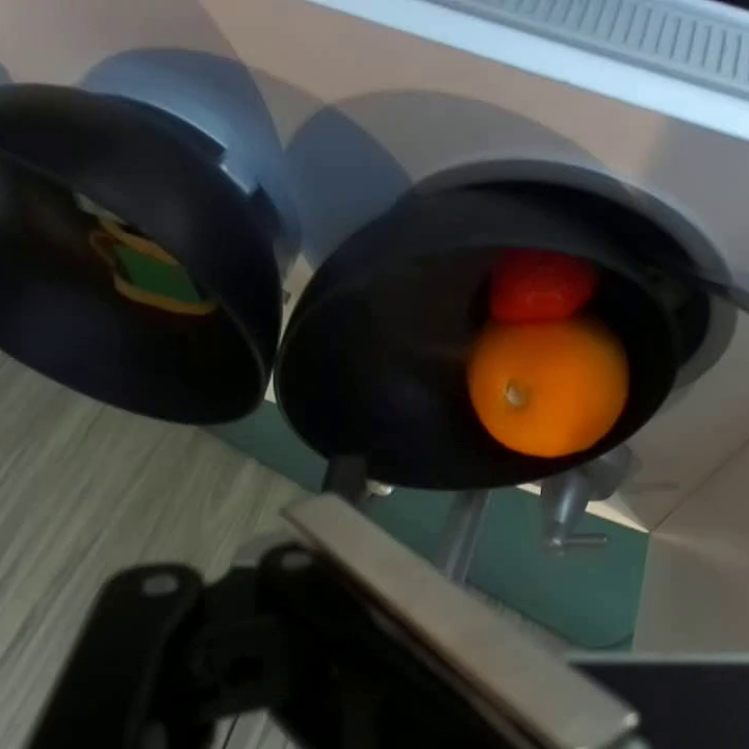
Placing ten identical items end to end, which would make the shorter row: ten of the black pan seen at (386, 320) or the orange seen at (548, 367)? the orange
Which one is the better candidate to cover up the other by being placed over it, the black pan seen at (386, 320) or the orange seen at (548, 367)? the black pan
